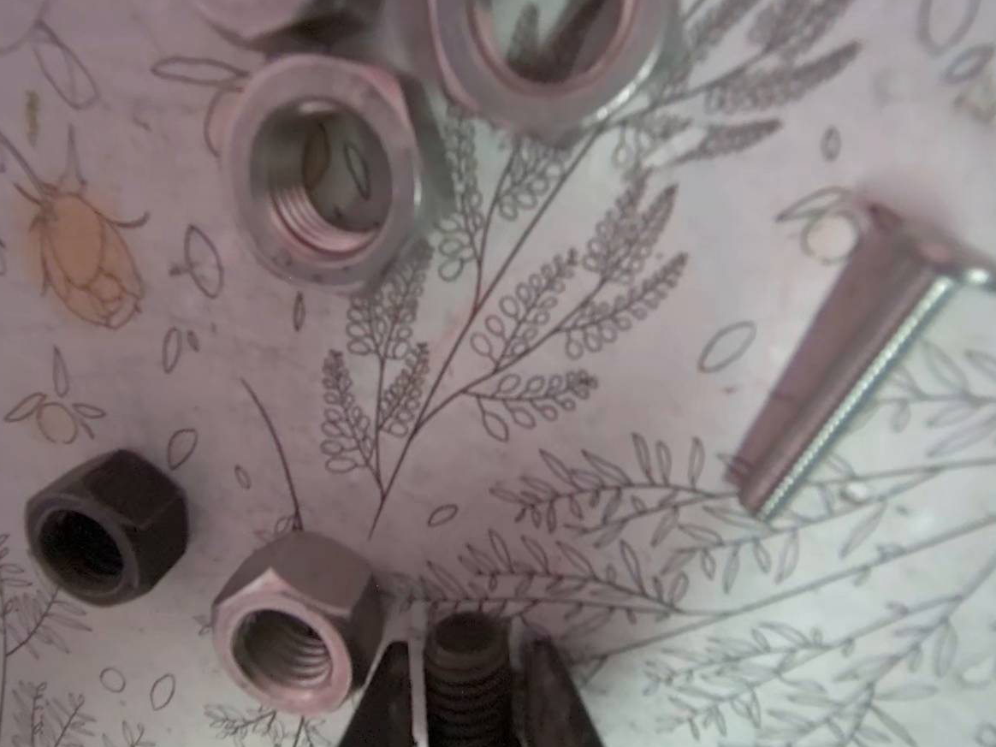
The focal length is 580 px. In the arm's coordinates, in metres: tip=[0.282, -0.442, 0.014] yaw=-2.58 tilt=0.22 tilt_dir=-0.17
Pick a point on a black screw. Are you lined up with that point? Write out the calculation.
Black screw: at (465, 693)
Where the gripper would land: (479, 660)
Error right in the image: about 0.001 m
Error up in the image: about 0.010 m, after correcting for the viewing angle (in raw pixels, the point is below the landing spot)
Image right, in the arm's axes = (cos(yaw), sin(yaw)) = (cos(-2.58), sin(-2.58)) = (-0.846, -0.533)
Image up, in the arm's axes = (-sin(yaw), cos(yaw)) = (0.533, -0.846)
Move = error right * image right + error up * image up = 0.001 * (-0.846, -0.533) + 0.010 * (0.533, -0.846) = (0.004, -0.009) m
Target = tip + move = (0.282, -0.442) + (0.004, -0.009) = (0.286, -0.451) m
Length of the move = sqrt(0.004^2 + (-0.009)^2) = 0.010 m
Lined up (within 0.02 m)? 0.010 < 0.02, so yes
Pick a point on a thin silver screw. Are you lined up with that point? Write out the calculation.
Thin silver screw: at (857, 374)
Where the gripper would land: (479, 660)
Error right in the image: about 0.047 m
Error up in the image: about 0.052 m
Image right, in the arm's axes = (cos(yaw), sin(yaw)) = (cos(-2.58), sin(-2.58)) = (-0.846, -0.533)
Image up, in the arm's axes = (-sin(yaw), cos(yaw)) = (0.533, -0.846)
Move = error right * image right + error up * image up = 0.047 * (-0.846, -0.533) + 0.052 * (0.533, -0.846) = (-0.012, -0.069) m
Target = tip + move = (0.282, -0.442) + (-0.012, -0.069) = (0.270, -0.511) m
Length of the move = sqrt((-0.012)^2 + (-0.069)^2) = 0.070 m
Lined up (within 0.02 m)? 0.070 >= 0.02, so no
